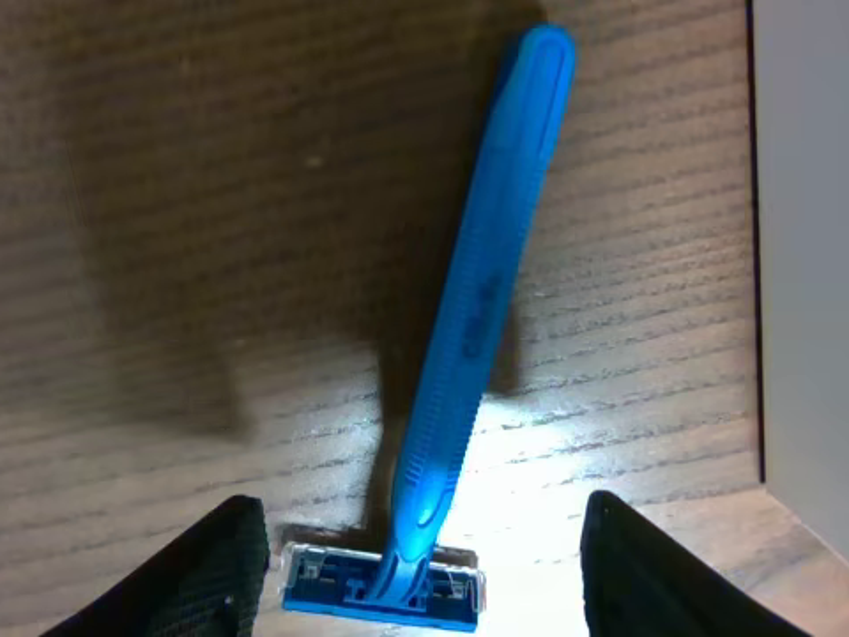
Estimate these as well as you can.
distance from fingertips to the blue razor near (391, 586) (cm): 2
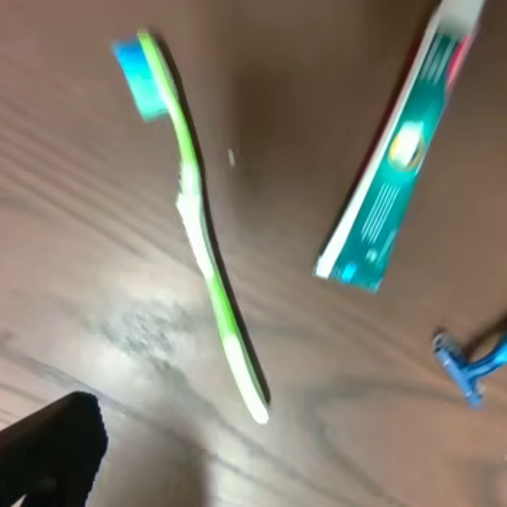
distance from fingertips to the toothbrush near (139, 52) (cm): 17
